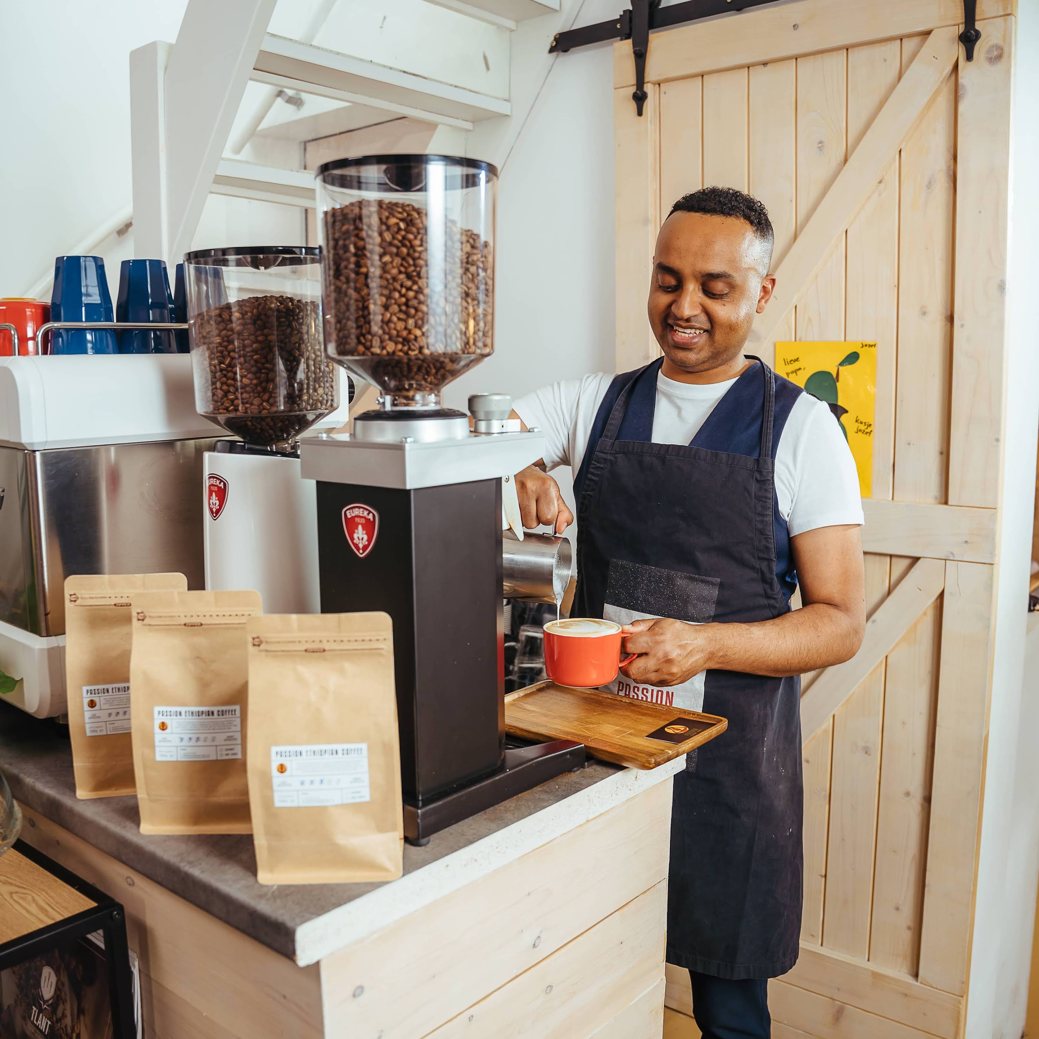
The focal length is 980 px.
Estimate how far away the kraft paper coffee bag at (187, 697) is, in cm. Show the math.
Opposite edges: (196, 590), (192, 834)
Actual size ≈ 22.4 cm
Apparent size = √((196 − 192)² + (834 − 590)²) = 244 px
Distance from the camera = focal length × actual size ÷ apparent size = 980 × 22.4 ÷ 244 = 90.0 cm
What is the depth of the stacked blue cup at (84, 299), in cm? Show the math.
Opposite edges: (85, 255), (85, 354)
Actual size ≈ 13.4 cm
Apparent size = 354 − 255 = 99 px
Distance from the camera = focal length × actual size ÷ apparent size = 980 × 13.4 ÷ 99 = 132.6 cm
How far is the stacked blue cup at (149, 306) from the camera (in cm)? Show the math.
Opposite edges: (142, 258), (147, 353)
Actual size ≈ 13.4 cm
Apparent size = √((147 − 142)² + (353 − 258)²) = 95 px
Distance from the camera = focal length × actual size ÷ apparent size = 980 × 13.4 ÷ 95 = 138.2 cm
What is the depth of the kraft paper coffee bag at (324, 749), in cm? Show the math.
Opposite edges: (317, 614), (324, 883)
Actual size ≈ 22.1 cm
Apparent size = √((324 − 317)² + (883 − 614)²) = 269 px
Distance from the camera = focal length × actual size ÷ apparent size = 980 × 22.1 ÷ 269 = 80.5 cm
